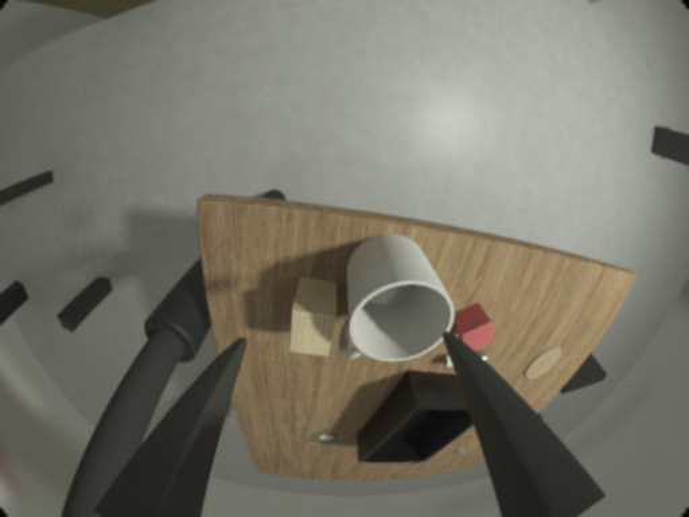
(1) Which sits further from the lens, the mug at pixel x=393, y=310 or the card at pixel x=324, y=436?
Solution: the card
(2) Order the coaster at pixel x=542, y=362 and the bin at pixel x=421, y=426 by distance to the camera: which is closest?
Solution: the coaster
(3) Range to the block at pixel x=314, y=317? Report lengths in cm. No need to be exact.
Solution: 23 centimetres
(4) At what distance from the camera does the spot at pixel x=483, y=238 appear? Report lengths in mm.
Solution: 261 millimetres
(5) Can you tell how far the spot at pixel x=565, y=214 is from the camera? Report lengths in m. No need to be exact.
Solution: 0.97 metres
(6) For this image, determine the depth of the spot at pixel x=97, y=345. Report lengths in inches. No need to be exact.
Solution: 55 inches
